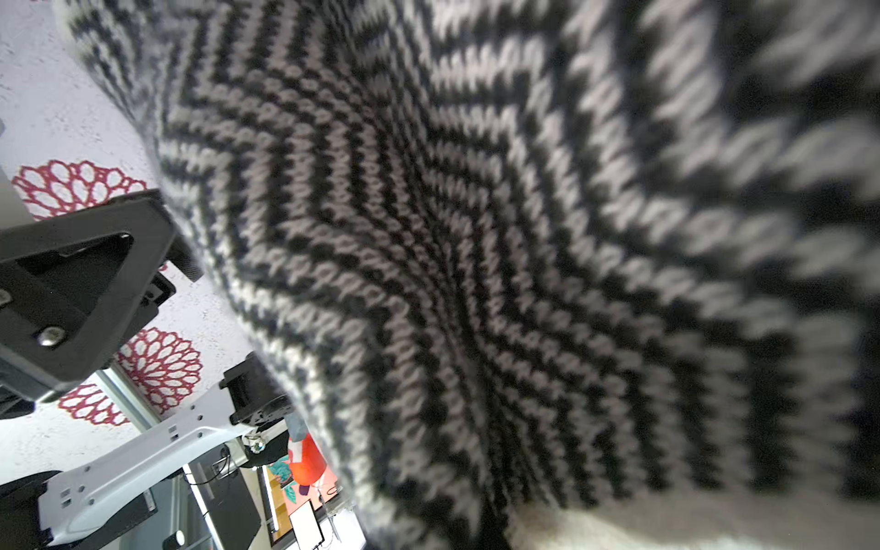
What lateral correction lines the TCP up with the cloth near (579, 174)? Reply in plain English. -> With respect to the gripper tips, the lateral displacement of the cloth near (579, 174) is 21 mm right.
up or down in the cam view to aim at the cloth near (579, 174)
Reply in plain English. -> The gripper, to aim squarely at the cloth near (579, 174), must move in the image up.
